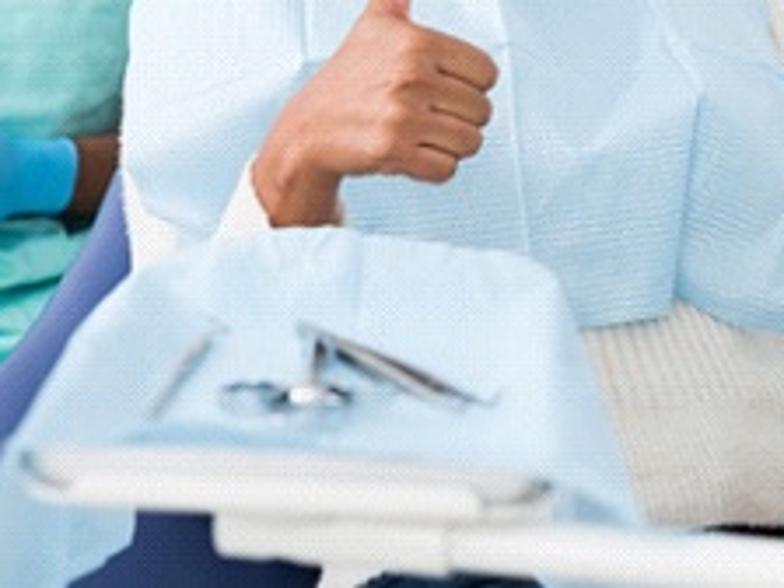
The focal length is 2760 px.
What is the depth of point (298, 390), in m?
1.066
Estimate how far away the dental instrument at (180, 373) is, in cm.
109.2
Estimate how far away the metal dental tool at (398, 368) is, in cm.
109.9
